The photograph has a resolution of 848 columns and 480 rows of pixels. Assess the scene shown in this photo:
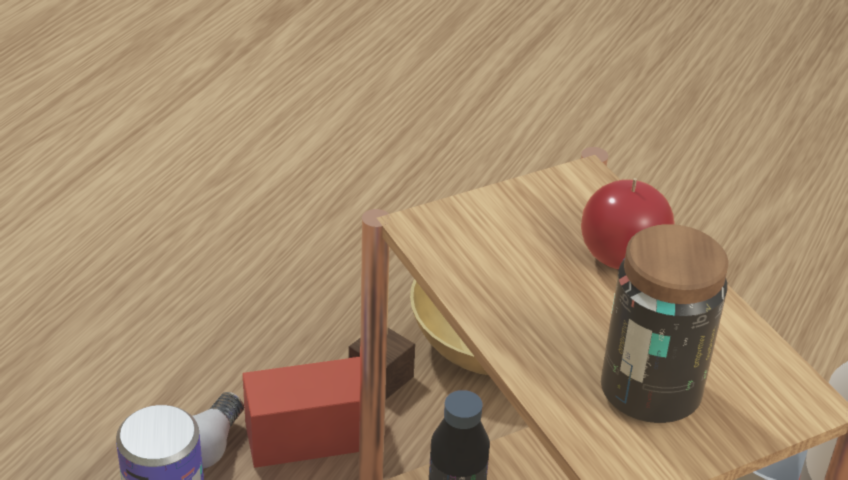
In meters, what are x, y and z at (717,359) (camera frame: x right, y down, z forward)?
(0.196, 0.080, 0.943)

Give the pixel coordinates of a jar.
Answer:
(664, 323)

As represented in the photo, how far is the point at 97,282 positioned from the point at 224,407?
0.26 meters

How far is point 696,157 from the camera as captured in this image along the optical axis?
1660mm

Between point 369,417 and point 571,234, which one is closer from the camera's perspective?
point 571,234

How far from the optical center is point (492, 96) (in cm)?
174.5

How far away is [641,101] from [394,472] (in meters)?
0.68

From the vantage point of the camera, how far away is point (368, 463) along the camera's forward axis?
1.20 m

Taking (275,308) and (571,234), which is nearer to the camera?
(571,234)

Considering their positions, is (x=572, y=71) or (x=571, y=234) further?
(x=572, y=71)

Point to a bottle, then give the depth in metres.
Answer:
(460, 440), 1.117 metres

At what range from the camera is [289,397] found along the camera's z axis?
1238 millimetres

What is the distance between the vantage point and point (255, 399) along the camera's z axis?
1235 mm

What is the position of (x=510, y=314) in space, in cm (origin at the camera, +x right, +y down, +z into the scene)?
(6.0, 5.1, 97.0)

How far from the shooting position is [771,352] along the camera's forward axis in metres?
0.95

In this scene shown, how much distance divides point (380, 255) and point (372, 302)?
0.05 metres

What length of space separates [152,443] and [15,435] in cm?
22.7

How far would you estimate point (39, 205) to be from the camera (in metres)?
1.54

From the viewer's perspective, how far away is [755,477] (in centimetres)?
117.1
